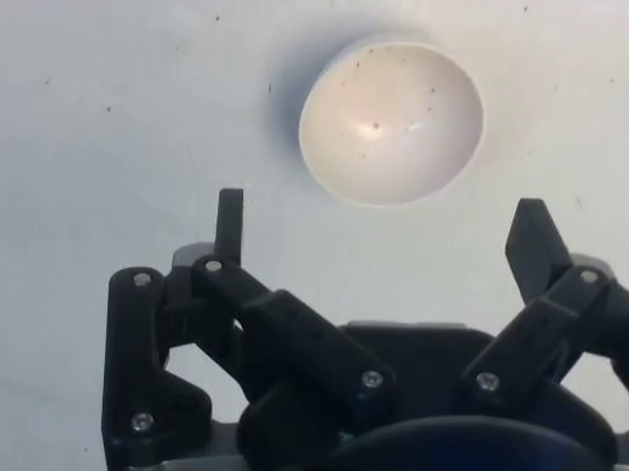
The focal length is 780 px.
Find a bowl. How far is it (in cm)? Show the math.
Position in the image: (390, 119)
Edges: (300, 122), (483, 122)
Span in the image = 483 - 300 = 183 px
Real span ≈ 12.1 cm
Distance = focal length * real span / span in the image = 780 * 12.1 / 183 = 51.6 cm
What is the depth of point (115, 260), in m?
0.652
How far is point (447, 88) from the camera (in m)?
0.525
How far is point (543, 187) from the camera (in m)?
0.589
